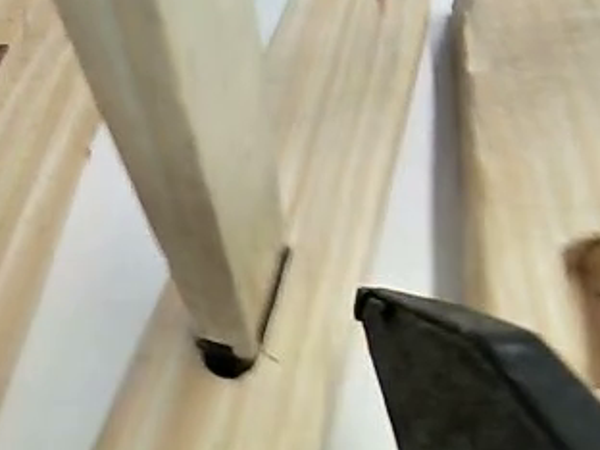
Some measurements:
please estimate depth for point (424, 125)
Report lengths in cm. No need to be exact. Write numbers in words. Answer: Eighteen centimetres.
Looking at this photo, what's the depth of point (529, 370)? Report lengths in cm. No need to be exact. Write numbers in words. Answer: Seven centimetres.
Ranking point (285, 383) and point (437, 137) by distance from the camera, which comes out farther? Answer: Point (437, 137).
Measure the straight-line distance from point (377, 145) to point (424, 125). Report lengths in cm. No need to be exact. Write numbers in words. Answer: Three centimetres.
